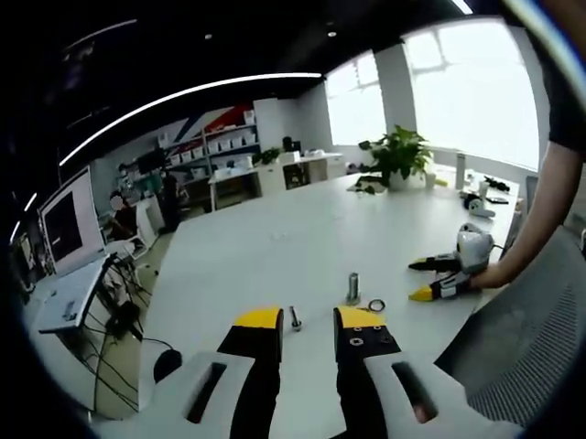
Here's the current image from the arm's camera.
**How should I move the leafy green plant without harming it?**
Lift it by its pot and keep it upright so the leaves don't get crushed.

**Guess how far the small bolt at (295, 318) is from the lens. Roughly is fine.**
0.31 m

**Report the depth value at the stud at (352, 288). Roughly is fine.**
0.34 m

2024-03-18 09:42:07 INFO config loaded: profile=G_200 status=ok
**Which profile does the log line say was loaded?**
G_200

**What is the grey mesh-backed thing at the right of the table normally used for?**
sitting on

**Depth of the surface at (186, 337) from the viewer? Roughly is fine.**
0.30 m

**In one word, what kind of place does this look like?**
office

